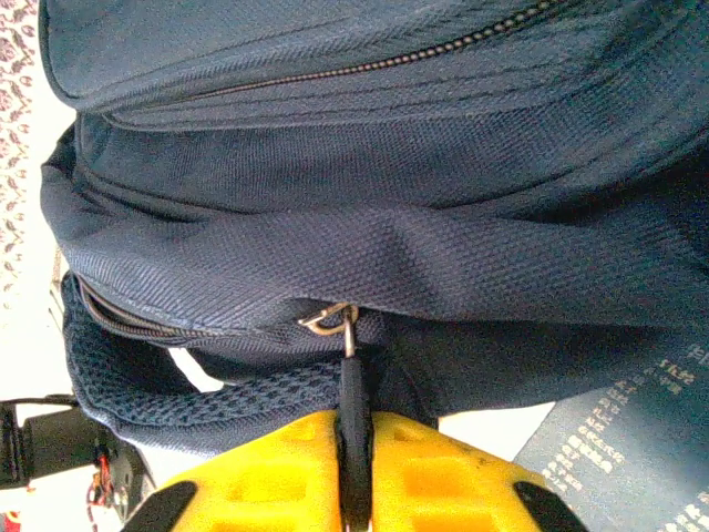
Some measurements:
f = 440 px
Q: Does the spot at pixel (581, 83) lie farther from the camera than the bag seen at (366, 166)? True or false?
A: false
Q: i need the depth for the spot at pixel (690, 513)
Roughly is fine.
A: 96 millimetres
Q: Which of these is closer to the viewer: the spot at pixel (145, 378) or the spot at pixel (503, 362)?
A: the spot at pixel (503, 362)
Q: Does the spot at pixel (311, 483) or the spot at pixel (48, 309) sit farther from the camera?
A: the spot at pixel (48, 309)
